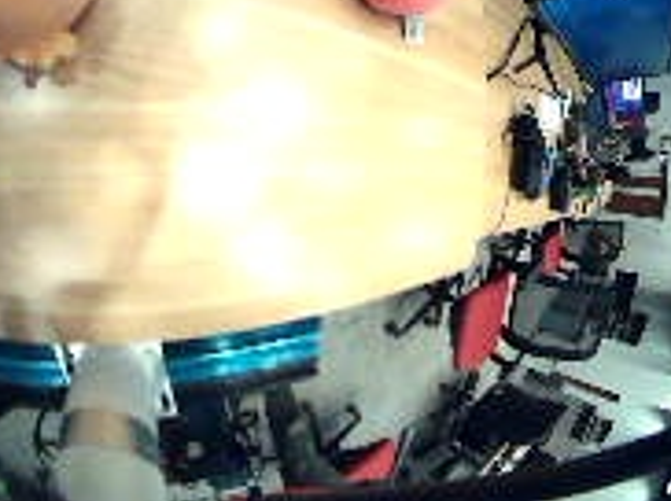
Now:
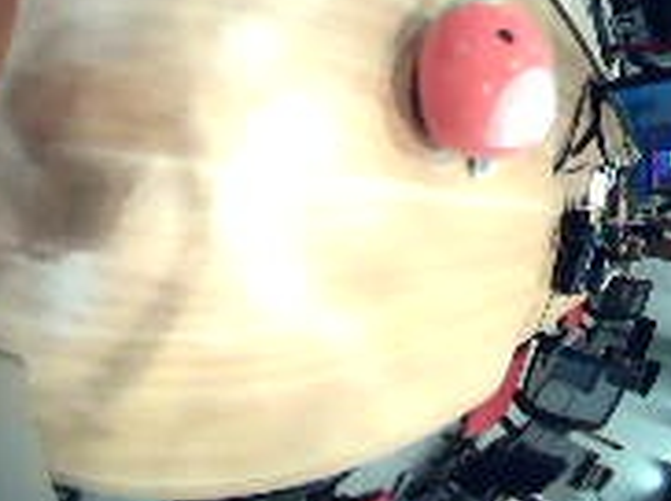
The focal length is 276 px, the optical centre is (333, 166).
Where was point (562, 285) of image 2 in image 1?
[519, 185]
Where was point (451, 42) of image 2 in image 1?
out of view
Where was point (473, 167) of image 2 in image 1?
[405, 34]
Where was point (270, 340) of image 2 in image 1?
[264, 123]
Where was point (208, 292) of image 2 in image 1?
[223, 78]
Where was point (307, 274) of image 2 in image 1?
[289, 76]
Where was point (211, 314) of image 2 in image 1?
[224, 95]
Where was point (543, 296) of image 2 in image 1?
[501, 191]
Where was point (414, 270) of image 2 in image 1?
[367, 96]
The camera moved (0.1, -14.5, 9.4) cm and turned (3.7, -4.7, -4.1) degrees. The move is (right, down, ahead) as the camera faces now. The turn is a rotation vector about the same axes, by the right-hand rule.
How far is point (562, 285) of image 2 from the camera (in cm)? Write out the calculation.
In image 1: (519, 185)
Lens distortion: too large to triangulate
Depth ≈ 44.8 cm
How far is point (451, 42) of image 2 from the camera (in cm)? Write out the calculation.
In image 1: out of view, so can't triangulate
Depth ≈ 15.7 cm
